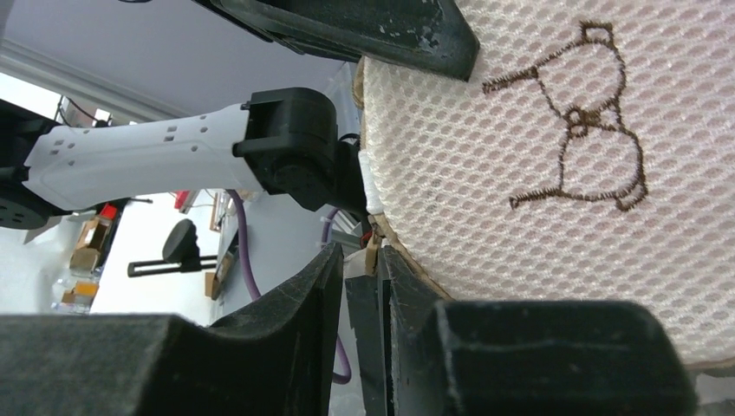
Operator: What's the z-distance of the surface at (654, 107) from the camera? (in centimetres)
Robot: Looks like 11.1 cm.
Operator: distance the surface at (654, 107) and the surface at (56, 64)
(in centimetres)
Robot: ~71.2 cm
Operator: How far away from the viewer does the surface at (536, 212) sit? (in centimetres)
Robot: Looks like 12.5 cm.
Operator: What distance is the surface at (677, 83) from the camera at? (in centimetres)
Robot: 10.9 cm from the camera.
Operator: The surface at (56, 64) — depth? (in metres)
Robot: Close to 0.538 m.
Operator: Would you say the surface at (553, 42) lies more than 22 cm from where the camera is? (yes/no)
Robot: no
